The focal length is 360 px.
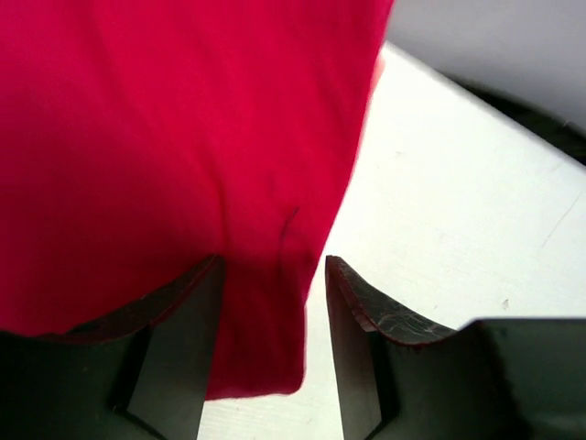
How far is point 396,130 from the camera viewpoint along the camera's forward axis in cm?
31.1

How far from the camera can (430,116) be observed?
322 mm

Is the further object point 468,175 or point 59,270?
point 468,175

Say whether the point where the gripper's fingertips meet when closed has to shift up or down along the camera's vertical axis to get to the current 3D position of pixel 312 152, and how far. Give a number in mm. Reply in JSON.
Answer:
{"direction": "up", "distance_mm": 48}

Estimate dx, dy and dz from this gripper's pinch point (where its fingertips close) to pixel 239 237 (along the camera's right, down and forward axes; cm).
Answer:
(-1.5, -1.0, 0.8)

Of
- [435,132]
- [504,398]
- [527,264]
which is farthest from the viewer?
[527,264]

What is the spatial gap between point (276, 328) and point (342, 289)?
0.065 m

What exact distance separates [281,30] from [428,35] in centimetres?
20.2

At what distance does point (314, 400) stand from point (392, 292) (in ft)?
0.371

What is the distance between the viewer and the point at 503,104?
35.3 centimetres

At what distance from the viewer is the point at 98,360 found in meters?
0.055

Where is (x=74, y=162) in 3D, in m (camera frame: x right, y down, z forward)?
(-0.088, -0.025, 0.149)

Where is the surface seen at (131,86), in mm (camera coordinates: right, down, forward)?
(-65, -57, 150)

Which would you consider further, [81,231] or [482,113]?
[482,113]

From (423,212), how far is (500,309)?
0.139 meters

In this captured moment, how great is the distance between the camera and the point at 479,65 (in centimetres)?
31.6

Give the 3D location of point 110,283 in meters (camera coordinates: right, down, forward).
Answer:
(-0.075, 0.026, 0.154)

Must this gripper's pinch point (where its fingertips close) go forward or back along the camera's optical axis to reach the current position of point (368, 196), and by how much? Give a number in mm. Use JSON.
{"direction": "forward", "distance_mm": 156}

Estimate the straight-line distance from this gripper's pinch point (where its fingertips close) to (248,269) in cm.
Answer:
1.5

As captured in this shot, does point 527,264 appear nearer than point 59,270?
No

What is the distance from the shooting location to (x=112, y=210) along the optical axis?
0.153 meters

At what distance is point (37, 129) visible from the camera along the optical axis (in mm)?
146

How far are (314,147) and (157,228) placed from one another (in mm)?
77

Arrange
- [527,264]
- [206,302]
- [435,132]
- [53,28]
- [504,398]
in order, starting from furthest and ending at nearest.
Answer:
1. [527,264]
2. [435,132]
3. [53,28]
4. [206,302]
5. [504,398]

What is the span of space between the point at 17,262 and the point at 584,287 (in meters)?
0.517

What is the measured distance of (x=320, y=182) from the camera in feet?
0.522

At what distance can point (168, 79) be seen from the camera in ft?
0.495
